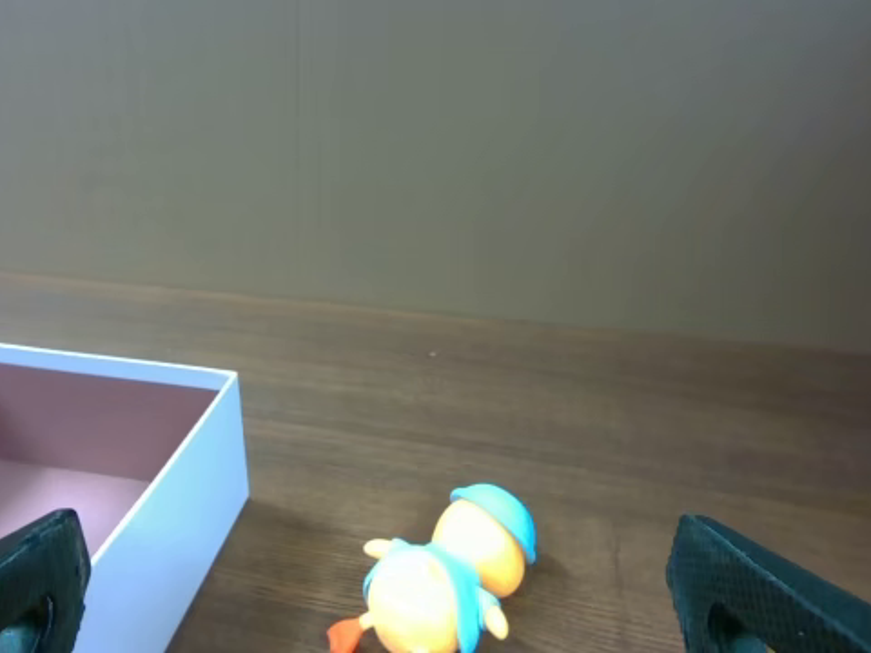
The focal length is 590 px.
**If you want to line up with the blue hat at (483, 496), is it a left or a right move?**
Right.

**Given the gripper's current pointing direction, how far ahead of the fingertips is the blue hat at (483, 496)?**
6.9 in.

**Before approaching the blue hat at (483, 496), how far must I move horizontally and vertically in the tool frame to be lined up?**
2.1 in to the right; 5.5 in down.

